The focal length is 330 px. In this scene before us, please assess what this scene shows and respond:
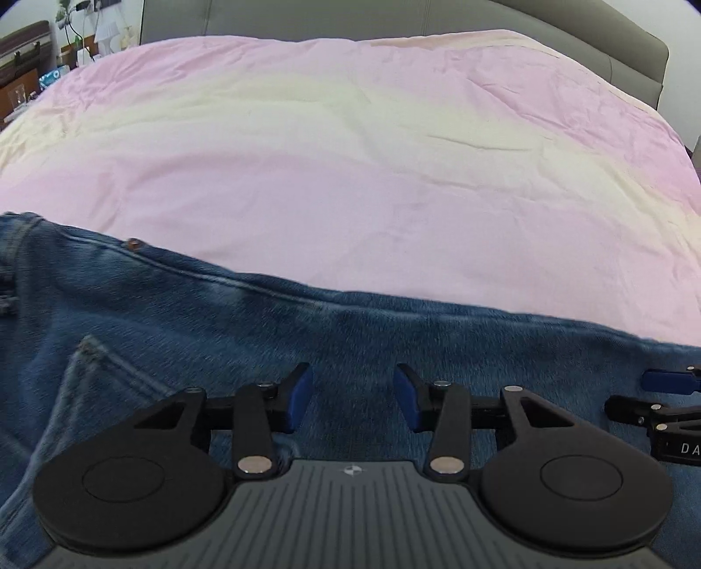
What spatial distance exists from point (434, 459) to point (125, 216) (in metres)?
0.284

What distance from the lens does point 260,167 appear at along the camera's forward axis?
0.918 ft

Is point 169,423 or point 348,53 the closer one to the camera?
point 169,423

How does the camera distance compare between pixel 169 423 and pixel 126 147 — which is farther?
pixel 126 147

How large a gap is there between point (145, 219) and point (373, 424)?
230 mm

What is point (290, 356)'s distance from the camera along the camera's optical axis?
6.08 inches

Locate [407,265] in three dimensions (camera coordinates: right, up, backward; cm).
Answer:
(4.3, 2.0, -22.6)

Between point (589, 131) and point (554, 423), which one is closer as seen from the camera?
point (554, 423)

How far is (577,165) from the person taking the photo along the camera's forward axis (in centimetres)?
38.0

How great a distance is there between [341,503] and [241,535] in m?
0.019

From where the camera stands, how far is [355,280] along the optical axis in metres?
0.212

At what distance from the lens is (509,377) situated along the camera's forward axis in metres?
0.161

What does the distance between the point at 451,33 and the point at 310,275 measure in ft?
2.926

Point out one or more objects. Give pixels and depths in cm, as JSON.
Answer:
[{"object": "back pocket", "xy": [101, 376], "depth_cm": 13.3}, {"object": "grey headboard", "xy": [394, 19], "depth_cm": 65.9}]

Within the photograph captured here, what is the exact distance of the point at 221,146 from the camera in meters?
0.300

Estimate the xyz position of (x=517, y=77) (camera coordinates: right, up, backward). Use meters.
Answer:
(0.367, 0.464, -0.521)

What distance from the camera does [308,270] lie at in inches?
8.40

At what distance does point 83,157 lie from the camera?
0.945 feet
